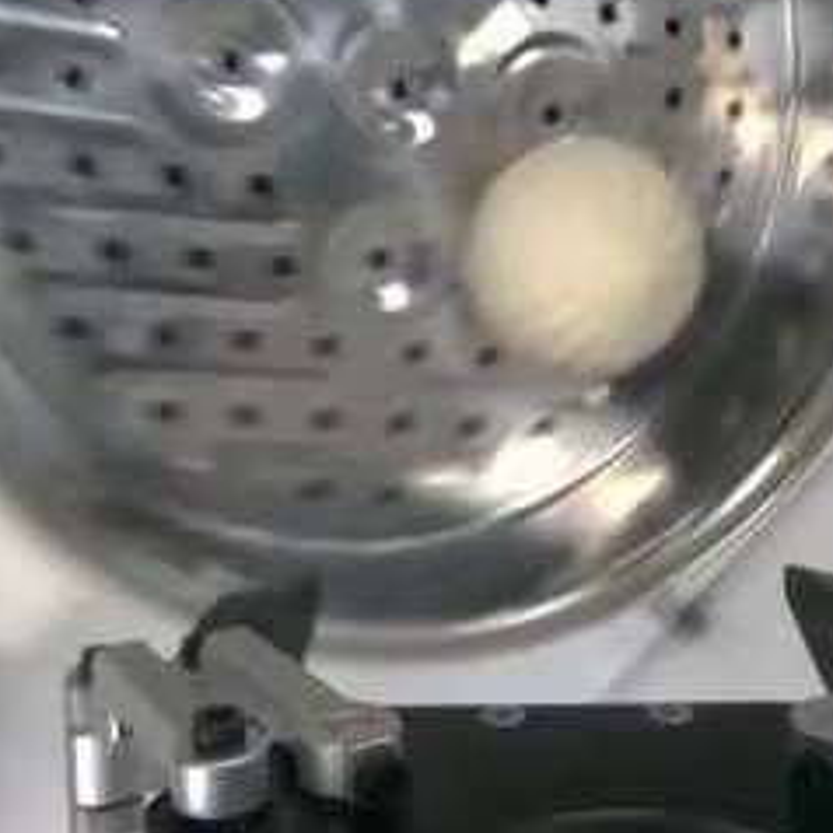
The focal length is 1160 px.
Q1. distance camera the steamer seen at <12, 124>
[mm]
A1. 308

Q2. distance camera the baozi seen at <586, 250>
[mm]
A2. 325

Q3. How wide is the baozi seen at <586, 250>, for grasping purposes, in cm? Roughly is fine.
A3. 7

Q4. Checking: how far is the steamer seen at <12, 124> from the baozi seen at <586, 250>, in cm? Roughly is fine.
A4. 16

